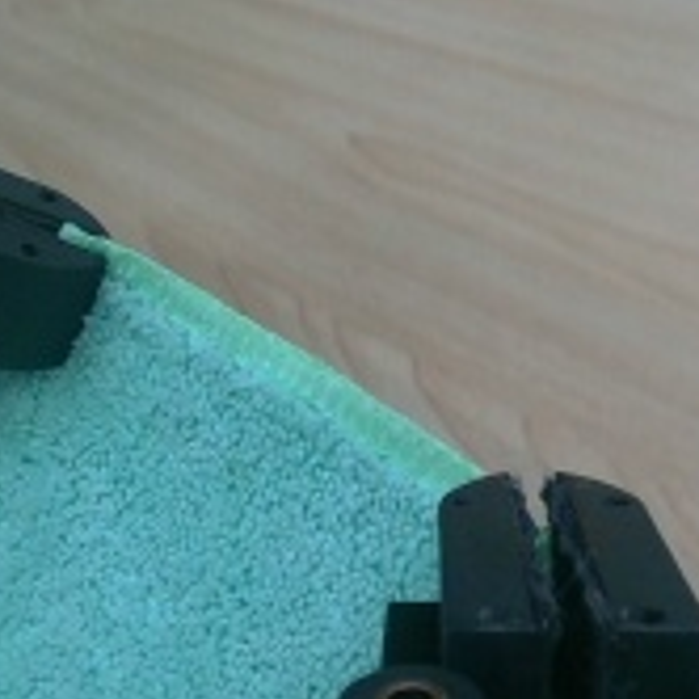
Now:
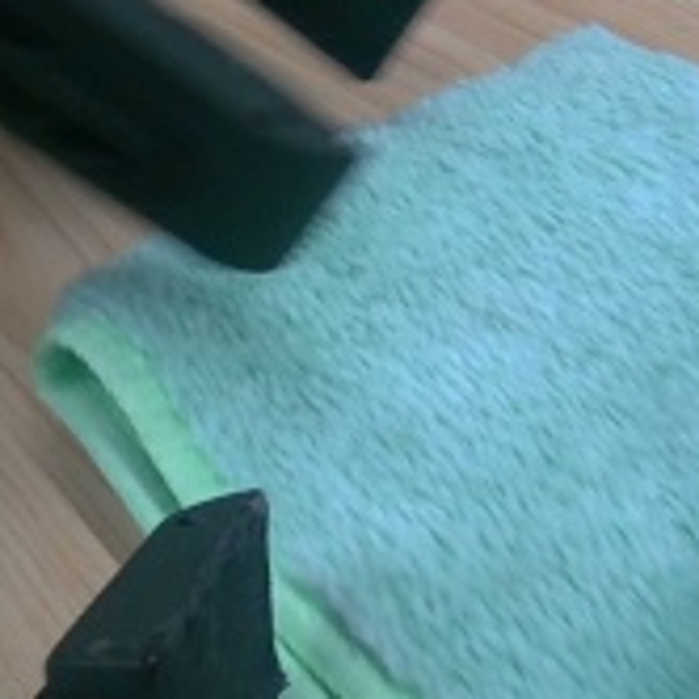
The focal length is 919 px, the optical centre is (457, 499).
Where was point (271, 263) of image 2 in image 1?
moved
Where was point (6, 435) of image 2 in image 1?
out of view
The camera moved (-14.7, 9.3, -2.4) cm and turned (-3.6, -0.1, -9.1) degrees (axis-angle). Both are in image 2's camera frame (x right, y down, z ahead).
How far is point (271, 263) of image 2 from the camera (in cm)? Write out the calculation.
In image 1: it moved, so can't triangulate
Estimated depth: about 11.2 cm
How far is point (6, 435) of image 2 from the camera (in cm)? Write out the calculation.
In image 1: out of view, so can't triangulate
Estimated depth: about 15.3 cm
